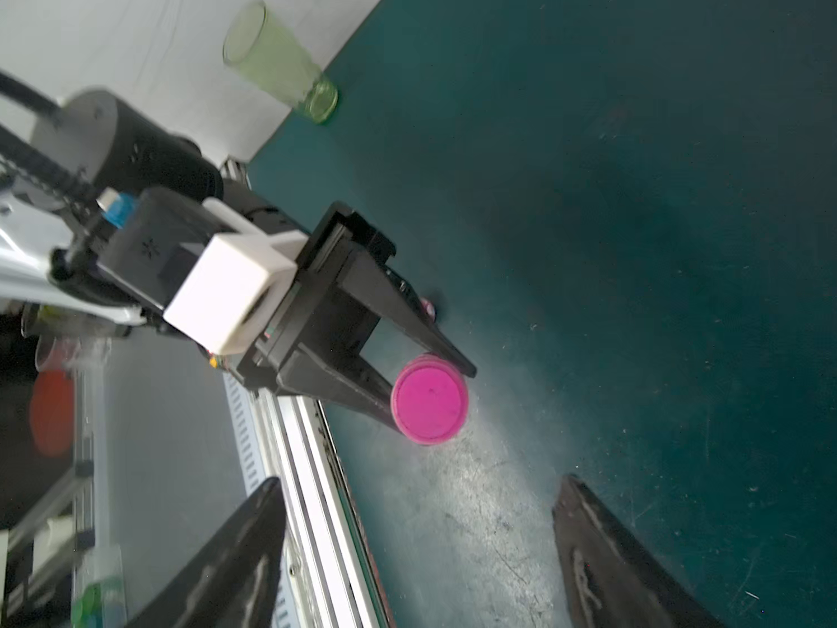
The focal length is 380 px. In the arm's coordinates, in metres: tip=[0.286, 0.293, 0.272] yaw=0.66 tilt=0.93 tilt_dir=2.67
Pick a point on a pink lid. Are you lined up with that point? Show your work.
Pink lid: at (429, 395)
Going straight down, the gripper lands at: (571, 453)
Offset right in the picture ≈ -0.021 m
Offset up in the picture ≈ 0.028 m
Picture right, in the arm's axes = (cos(yaw), sin(yaw)) = (cos(0.66), sin(0.66)) = (0.790, 0.613)
Picture up, in the arm's axes = (-sin(yaw), cos(yaw)) = (-0.613, 0.790)
Move = offset right × picture right + offset up × picture up = -0.021 × (0.790, 0.613) + 0.028 × (-0.613, 0.790) = (-0.034, 0.009) m
Goal = tip + move = (0.286, 0.293) + (-0.034, 0.009) = (0.252, 0.302) m
Length of the move = √((-0.034)² + 0.009²) = 0.035 m
Lined up (within 0.02 m)? 0.035 ≥ 0.02, so no
